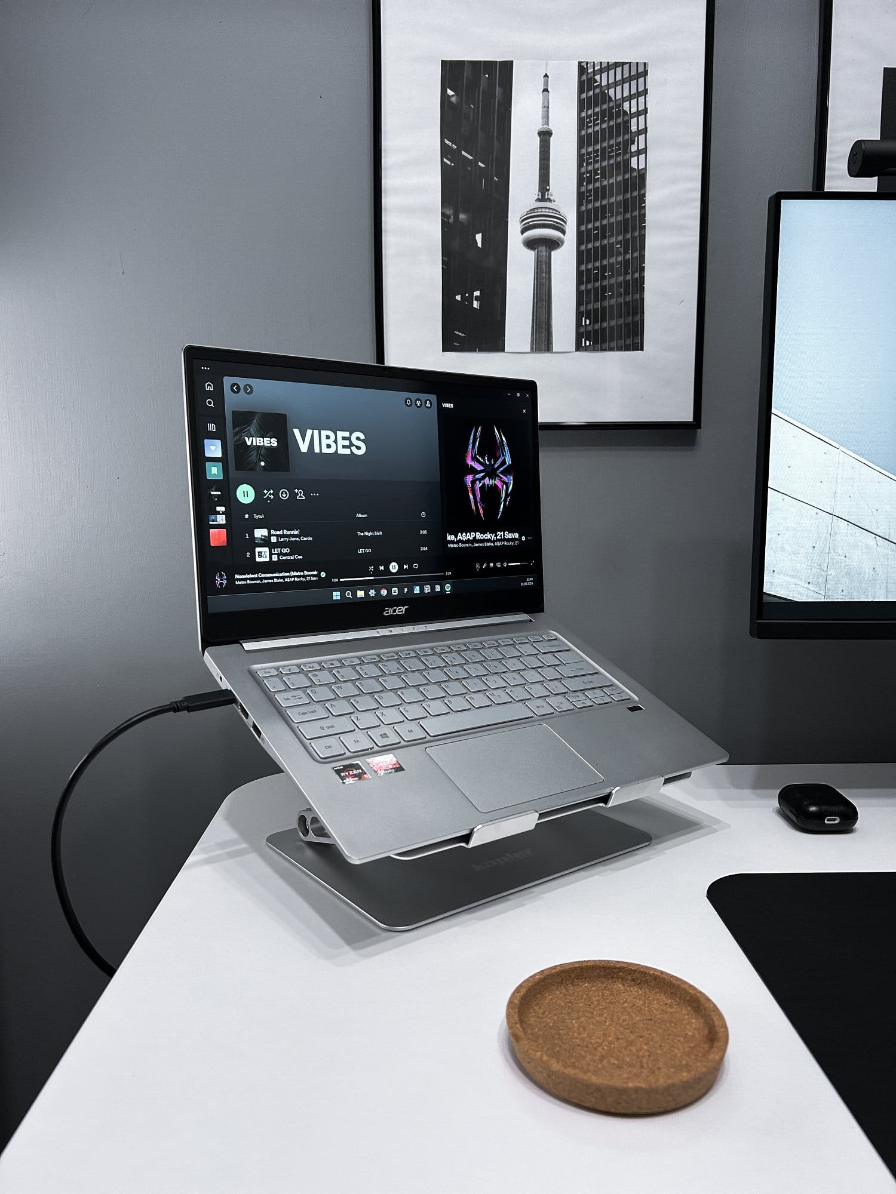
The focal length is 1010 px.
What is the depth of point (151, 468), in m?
0.91
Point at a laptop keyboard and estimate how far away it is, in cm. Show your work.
Location: (433, 691)
Edge pixels: (276, 705), (627, 691)
Span in pixels = sqrt((627 - 276)**2 + (705 - 691)**2) = 351 px
Physical span ~ 23.1 cm
Distance = focal length * physical span / span in pixels = 1010 * 23.1 / 351 = 66.5 cm
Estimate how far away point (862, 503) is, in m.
0.75
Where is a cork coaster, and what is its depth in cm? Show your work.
Location: (616, 1035)
Edge pixels: (506, 1016), (724, 1054)
Span in pixels = sqrt((724 - 506)**2 + (1054 - 1016)**2) = 221 px
Physical span ~ 10.1 cm
Distance = focal length * physical span / span in pixels = 1010 * 10.1 / 221 = 46.2 cm
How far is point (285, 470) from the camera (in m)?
0.69
